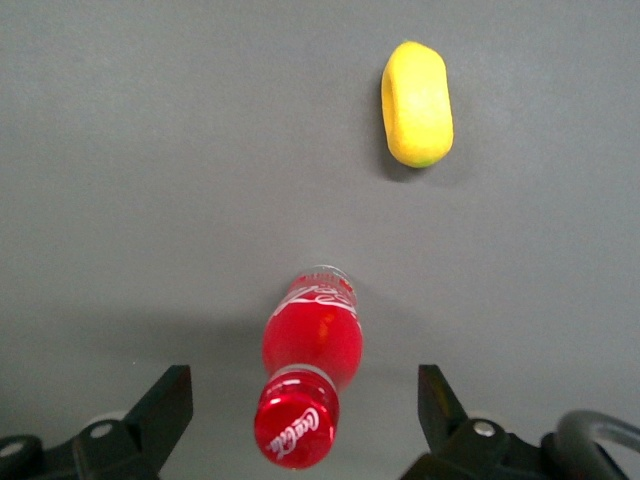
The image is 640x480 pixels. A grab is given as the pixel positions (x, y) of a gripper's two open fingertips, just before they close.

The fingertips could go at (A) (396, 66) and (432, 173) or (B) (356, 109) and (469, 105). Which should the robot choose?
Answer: B

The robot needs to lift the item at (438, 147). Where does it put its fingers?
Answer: [[373, 112], [453, 104]]

